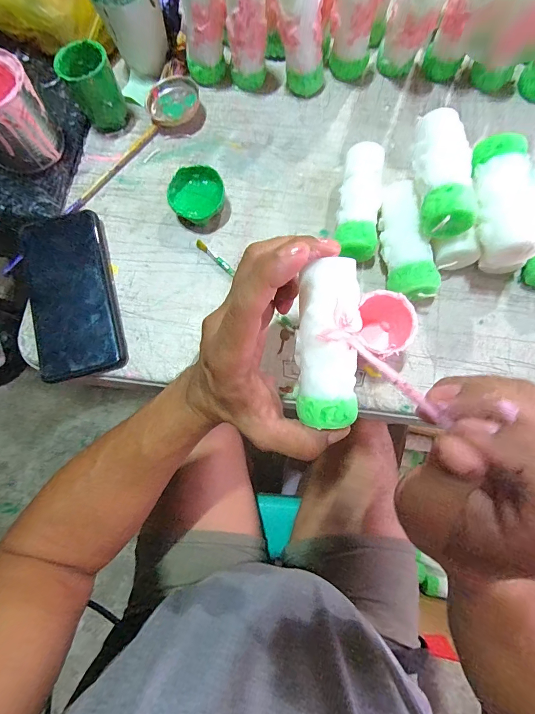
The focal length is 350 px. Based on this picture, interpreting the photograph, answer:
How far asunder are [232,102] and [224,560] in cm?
59.7

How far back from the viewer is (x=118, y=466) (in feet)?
0.969

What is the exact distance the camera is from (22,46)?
0.394m

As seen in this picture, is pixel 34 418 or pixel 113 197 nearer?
pixel 113 197

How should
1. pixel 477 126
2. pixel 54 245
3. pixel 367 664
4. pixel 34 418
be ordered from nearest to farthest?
pixel 367 664
pixel 54 245
pixel 477 126
pixel 34 418

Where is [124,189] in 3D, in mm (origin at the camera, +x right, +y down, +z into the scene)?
(-151, -176, 364)

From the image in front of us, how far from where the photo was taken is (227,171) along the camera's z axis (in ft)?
1.201

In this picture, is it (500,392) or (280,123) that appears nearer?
(500,392)

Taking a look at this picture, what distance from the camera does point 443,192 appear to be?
0.912 ft

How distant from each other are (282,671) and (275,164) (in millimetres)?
453

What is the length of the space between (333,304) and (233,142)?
276 millimetres

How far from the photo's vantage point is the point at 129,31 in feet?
1.152

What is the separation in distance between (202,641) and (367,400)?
9.29 inches

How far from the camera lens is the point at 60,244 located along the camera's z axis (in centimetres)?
33.6

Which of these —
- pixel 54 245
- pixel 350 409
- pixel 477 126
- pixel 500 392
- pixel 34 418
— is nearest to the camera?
pixel 500 392

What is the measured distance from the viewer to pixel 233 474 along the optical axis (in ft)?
1.824

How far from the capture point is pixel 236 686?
0.237m

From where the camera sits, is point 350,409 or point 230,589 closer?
point 350,409

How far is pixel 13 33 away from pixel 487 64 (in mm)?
521

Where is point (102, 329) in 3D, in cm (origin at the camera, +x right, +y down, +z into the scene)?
(-15.3, -2.6, 32.2)

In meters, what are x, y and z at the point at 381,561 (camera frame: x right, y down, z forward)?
(0.157, 0.282, 0.477)

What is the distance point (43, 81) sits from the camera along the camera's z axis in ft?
1.283

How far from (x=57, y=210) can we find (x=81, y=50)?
0.159 m
